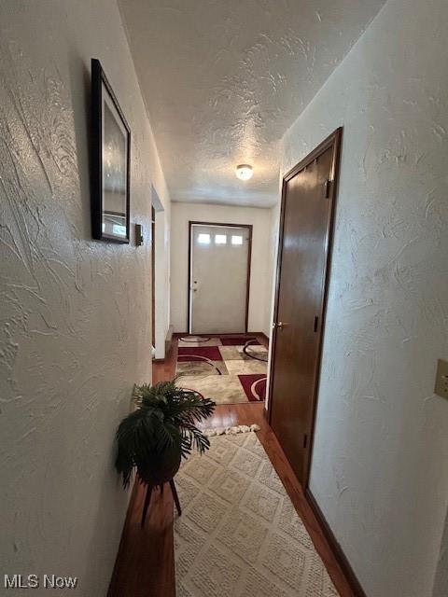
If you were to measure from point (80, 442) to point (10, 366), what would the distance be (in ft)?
1.39

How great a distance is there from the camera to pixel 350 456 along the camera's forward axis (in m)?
1.14

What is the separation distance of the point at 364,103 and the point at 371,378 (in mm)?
1149

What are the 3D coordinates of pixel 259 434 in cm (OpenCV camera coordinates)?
(29, 108, 205)

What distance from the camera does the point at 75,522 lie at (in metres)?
0.70

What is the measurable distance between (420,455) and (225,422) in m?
1.61

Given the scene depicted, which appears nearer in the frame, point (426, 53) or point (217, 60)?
point (426, 53)

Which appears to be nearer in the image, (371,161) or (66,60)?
(66,60)

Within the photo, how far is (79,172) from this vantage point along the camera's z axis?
27.2 inches

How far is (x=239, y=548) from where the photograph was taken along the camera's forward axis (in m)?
1.23

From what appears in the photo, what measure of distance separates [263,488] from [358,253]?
4.81 ft

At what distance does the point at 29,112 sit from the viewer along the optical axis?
0.47 metres

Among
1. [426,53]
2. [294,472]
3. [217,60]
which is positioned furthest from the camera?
[294,472]

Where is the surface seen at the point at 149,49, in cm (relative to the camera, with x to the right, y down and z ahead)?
(-36, -120, 125)

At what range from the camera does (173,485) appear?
136cm

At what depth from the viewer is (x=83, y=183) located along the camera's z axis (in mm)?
720

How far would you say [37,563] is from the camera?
0.52 m

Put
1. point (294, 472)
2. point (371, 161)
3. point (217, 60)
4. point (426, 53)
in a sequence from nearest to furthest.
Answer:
point (426, 53)
point (371, 161)
point (217, 60)
point (294, 472)

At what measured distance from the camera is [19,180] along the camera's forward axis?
1.47 feet

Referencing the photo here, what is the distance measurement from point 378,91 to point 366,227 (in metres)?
0.52

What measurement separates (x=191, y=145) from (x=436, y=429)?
2396mm

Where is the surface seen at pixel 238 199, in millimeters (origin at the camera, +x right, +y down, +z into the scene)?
(220, -1511, 3920)
